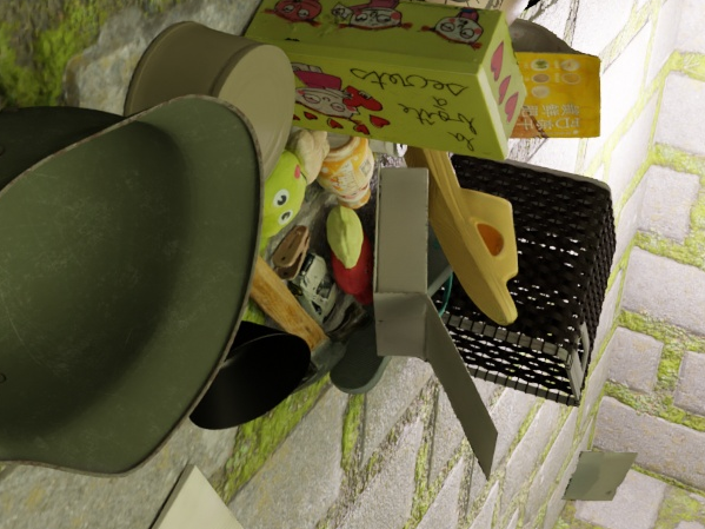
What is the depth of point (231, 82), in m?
0.796
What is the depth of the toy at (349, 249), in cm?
117.0
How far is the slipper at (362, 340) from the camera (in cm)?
132.4
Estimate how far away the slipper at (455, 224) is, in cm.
126.0
